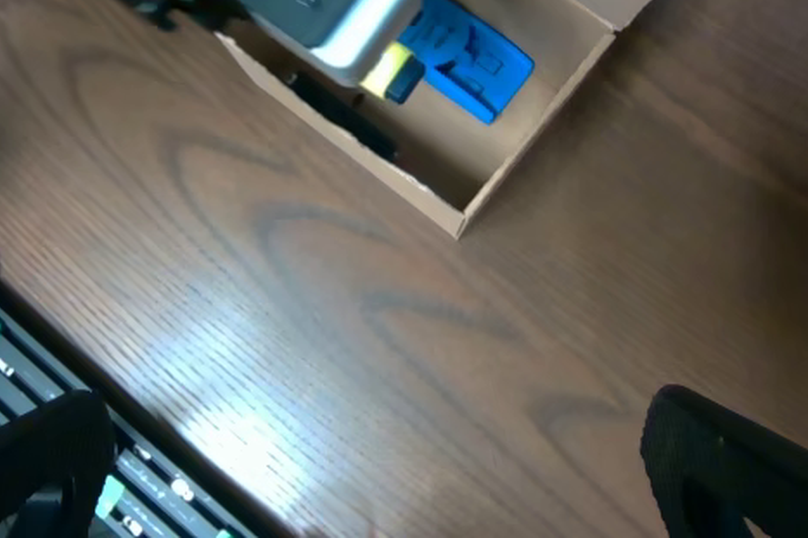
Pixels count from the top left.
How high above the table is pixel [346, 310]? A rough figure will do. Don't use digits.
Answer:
zero millimetres
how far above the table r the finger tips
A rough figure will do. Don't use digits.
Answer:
three hundred millimetres
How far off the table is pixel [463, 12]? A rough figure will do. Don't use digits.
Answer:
twenty-nine millimetres
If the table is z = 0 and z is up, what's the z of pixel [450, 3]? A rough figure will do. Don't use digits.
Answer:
twenty-nine millimetres
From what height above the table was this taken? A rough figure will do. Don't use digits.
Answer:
three hundred ninety-eight millimetres
